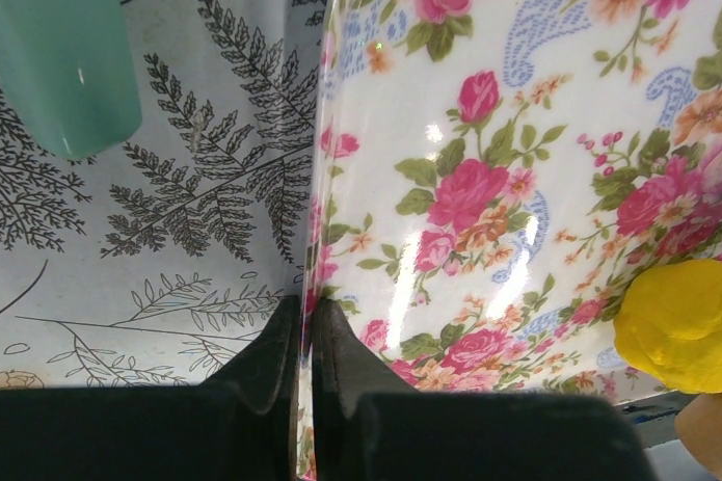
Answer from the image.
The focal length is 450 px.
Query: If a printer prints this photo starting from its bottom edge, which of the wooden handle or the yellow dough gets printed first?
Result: The wooden handle.
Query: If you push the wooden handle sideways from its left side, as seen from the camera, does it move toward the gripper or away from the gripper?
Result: Away from the gripper.
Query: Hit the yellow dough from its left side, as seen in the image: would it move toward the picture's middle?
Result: No.
